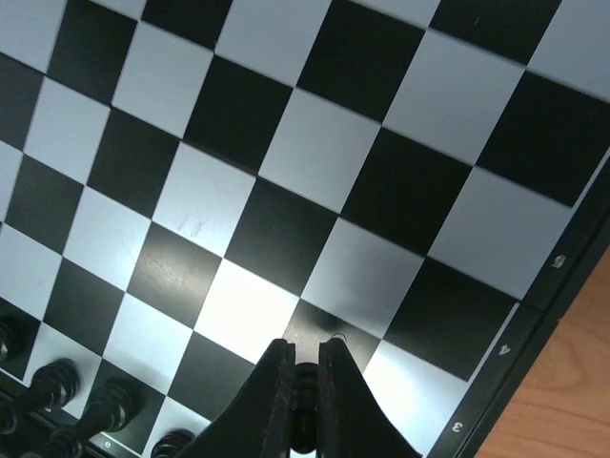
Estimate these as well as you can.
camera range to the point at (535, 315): 0.12 metres
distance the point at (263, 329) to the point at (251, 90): 0.08 metres
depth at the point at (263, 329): 0.14 metres
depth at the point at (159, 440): 0.15 metres
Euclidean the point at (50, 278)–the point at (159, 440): 0.08 metres
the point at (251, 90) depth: 0.13 metres
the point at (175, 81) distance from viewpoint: 0.13 metres
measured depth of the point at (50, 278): 0.15 metres
